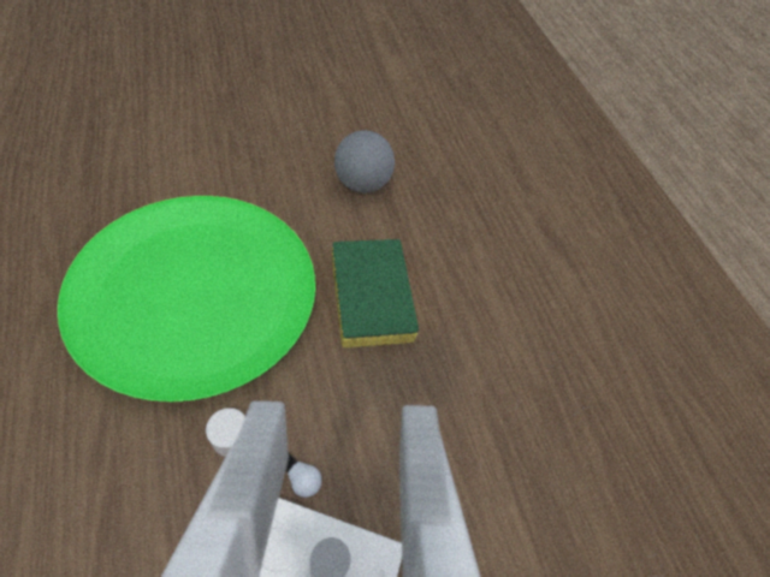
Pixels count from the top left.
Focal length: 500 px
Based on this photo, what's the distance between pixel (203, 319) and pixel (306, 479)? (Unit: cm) 18
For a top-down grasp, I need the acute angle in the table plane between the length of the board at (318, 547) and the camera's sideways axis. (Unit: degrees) 17
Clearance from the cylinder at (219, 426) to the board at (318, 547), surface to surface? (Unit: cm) 4
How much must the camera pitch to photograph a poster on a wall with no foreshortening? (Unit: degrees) 56
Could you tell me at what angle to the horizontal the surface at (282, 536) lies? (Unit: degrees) 1
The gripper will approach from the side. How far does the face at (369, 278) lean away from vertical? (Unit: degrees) 90
